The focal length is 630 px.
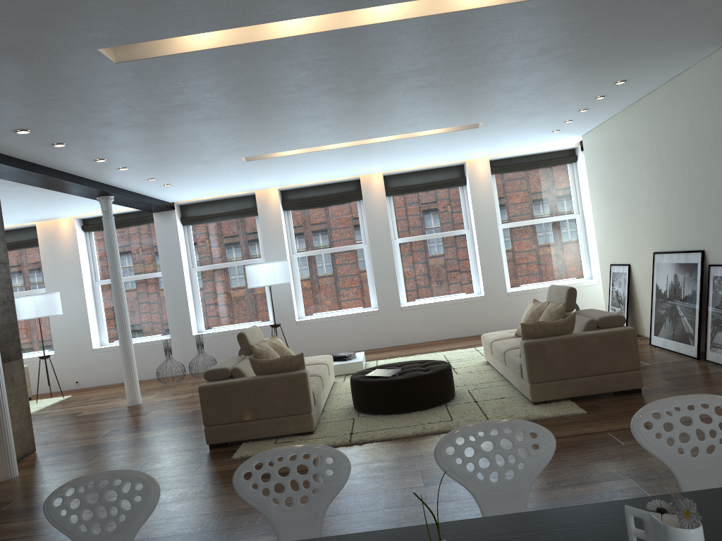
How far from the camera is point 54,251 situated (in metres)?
11.0

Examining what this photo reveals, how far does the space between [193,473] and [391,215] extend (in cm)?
694

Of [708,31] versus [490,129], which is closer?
[708,31]

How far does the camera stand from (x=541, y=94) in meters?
6.57

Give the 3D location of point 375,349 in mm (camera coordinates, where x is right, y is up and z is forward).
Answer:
(251, -1364, 10850)

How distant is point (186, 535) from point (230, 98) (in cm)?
335

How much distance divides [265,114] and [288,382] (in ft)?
8.18

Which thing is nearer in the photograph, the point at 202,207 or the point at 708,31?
the point at 708,31

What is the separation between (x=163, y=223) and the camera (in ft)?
35.9

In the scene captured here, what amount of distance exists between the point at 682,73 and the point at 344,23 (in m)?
4.24

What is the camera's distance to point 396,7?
4.02 meters

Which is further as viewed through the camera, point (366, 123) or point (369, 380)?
point (366, 123)

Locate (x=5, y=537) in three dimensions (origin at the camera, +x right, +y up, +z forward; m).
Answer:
(-2.36, -1.78, 4.17)

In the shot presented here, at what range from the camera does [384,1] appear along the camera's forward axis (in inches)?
146

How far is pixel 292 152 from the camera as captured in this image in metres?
7.99

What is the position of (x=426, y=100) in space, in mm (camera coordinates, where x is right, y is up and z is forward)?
(651, 1681, 6172)

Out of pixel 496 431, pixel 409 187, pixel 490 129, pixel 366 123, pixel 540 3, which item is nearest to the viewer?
pixel 540 3

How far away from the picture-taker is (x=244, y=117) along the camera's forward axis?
5877 millimetres

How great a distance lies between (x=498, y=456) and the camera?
440cm

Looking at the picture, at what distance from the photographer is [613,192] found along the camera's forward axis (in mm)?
8781

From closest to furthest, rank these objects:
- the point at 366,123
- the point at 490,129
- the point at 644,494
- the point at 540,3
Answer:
the point at 644,494 < the point at 540,3 < the point at 366,123 < the point at 490,129

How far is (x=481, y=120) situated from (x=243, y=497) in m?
6.13

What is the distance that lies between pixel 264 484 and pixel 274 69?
330 cm
